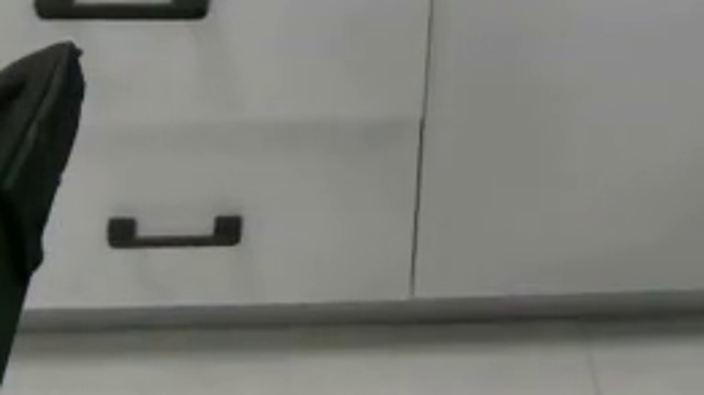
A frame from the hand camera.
**Question:** Looking at this photo, is the spot at (353, 82) or the spot at (209, 247) farther from where the picture was taken?
**Answer:** The spot at (209, 247).

**Question:** So how far away from us is the spot at (323, 336) in this picture? Round it.
**Answer:** 84 centimeters.

**Question:** In this picture, how far from the camera is the spot at (272, 228)? Round it.
**Answer:** 67 centimeters.

**Question:** Find the depth of the spot at (318, 288). Round it.
**Answer:** 73 centimeters.

**Question:** Camera distance of the spot at (128, 304)? Round it.
**Answer:** 73 centimeters.

**Question:** Checking: how far is the spot at (39, 347) from my camera right now? Round it.
**Answer:** 83 centimeters.

**Question:** Report the point-to-point distance between the spot at (323, 336) and the spot at (318, 288). Round it.
**Answer:** 12 centimeters.

**Question:** Please compute the straight-line distance between the spot at (209, 247) and the spot at (128, 304). Round it.
**Answer:** 10 centimeters.

